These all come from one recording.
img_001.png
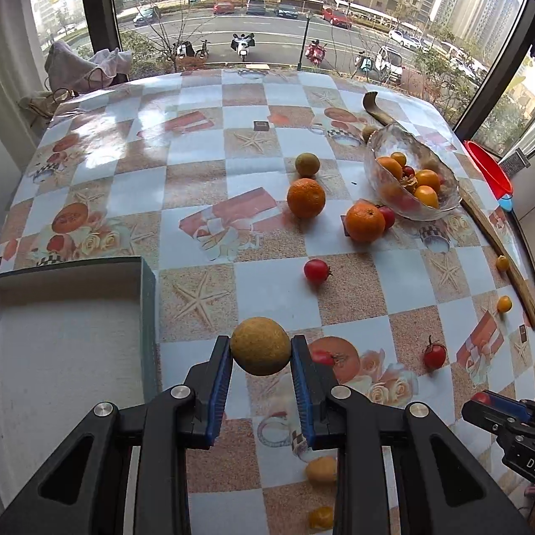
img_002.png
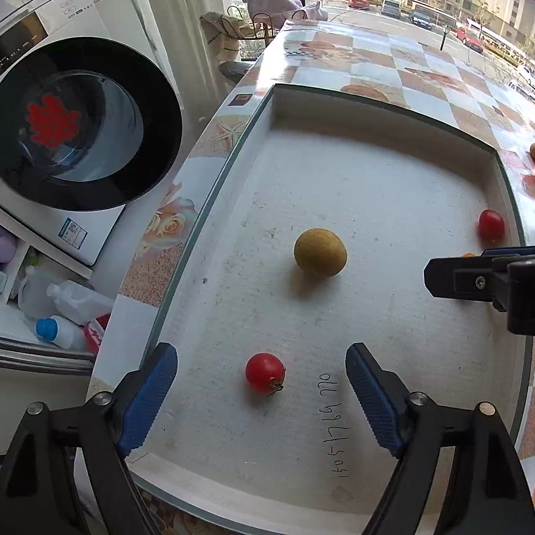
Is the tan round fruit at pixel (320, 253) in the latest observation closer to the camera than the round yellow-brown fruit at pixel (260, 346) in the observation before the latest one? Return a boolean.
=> false
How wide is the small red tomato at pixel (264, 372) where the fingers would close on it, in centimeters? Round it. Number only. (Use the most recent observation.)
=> 2
